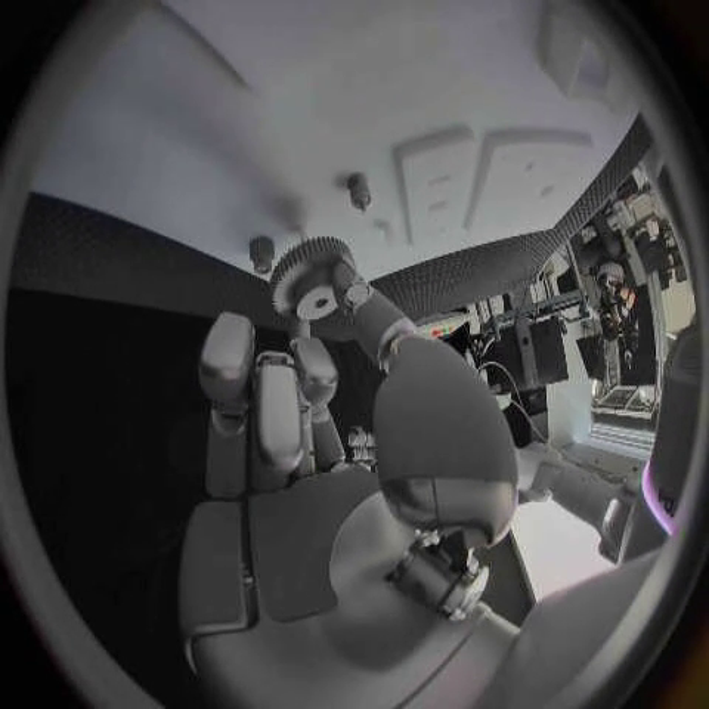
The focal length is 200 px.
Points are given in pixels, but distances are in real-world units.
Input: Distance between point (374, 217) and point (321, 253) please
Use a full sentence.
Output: As the crow flies, point (374, 217) to point (321, 253) is 7.4 centimeters.
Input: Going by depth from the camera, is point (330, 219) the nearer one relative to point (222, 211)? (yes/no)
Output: No.
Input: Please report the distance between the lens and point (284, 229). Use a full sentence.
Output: From where the picture was taken, point (284, 229) is about 14.6 centimeters away.
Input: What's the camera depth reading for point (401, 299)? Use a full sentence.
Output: The camera sees point (401, 299) at a depth of 39.4 centimeters.
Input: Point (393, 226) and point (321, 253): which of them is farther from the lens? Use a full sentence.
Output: In terms of distance to the camera, between point (393, 226) and point (321, 253) the larger belongs to point (393, 226).
